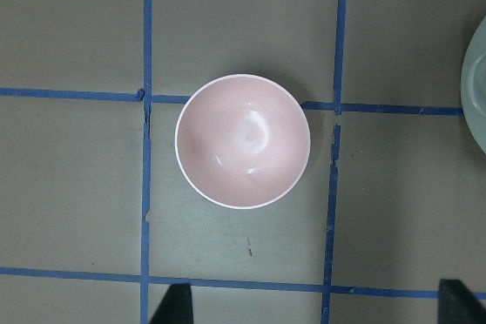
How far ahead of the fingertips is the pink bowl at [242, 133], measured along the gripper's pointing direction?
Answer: ~0.35 meters
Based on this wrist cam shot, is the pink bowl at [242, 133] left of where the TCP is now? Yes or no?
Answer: Yes
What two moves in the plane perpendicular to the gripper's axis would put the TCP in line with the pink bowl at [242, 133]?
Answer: Left 0.06 meters; up 0.04 meters
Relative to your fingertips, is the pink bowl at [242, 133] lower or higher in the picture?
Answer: Higher
